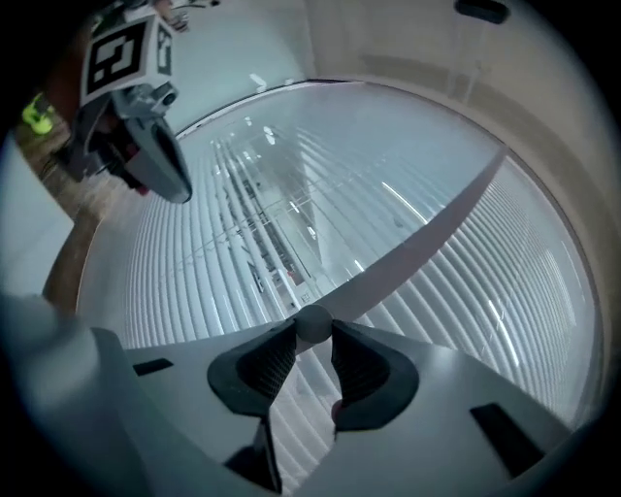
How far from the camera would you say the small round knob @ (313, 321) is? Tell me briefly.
From the viewpoint of this photo, the small round knob @ (313, 321) is 4 in away.
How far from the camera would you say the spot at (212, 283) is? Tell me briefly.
From the viewpoint of this photo, the spot at (212, 283) is 7 in away.
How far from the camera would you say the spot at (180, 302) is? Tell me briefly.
From the viewpoint of this photo, the spot at (180, 302) is 6 in away.
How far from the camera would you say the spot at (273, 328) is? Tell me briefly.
From the viewpoint of this photo, the spot at (273, 328) is 4 in away.
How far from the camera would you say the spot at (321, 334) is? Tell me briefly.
From the viewpoint of this photo, the spot at (321, 334) is 4 in away.
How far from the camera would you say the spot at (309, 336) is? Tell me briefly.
From the viewpoint of this photo, the spot at (309, 336) is 4 in away.
